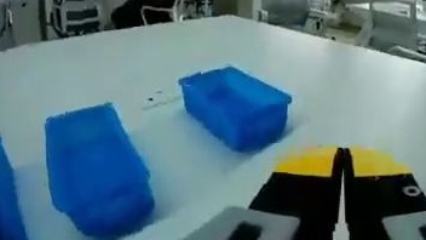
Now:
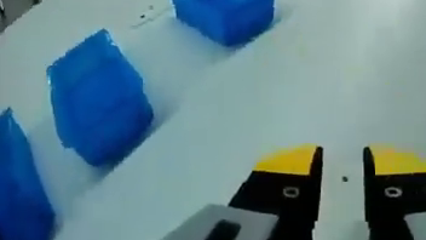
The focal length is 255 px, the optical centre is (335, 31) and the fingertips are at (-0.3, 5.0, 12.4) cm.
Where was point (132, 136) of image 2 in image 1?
[132, 220]
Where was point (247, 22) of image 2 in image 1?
[260, 130]
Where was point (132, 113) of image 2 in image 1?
[133, 198]
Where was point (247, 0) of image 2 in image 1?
[261, 108]
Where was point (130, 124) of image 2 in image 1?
[130, 208]
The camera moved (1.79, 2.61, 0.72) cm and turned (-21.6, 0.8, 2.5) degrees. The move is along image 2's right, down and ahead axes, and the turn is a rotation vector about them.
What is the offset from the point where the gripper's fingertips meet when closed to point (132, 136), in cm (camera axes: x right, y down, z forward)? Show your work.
Match in image 1: (132, 220)
Lens distortion: too large to triangulate
Depth by eye ≈ 19.0 cm
Right of the camera ≈ -21.6 cm
Down from the camera ≈ 11.2 cm
From the fingertips = (right, down, depth) − fingertips = (-21.6, 11.2, 19.0) − (-0.3, 5.0, 12.4) = (-21.3, 6.2, 6.6) cm
Is that point where the fingertips would close? no
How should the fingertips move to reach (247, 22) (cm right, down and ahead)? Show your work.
Match in image 1: (260, 130)
Lens distortion: too large to triangulate
Depth by eye ≈ 35.1 cm
Right of the camera ≈ -12.6 cm
Down from the camera ≈ -1.3 cm
From the fingertips = (right, down, depth) − fingertips = (-12.6, -1.3, 35.1) − (-0.3, 5.0, 12.4) = (-12.3, -6.3, 22.7) cm
Is that point where the fingertips would close? no
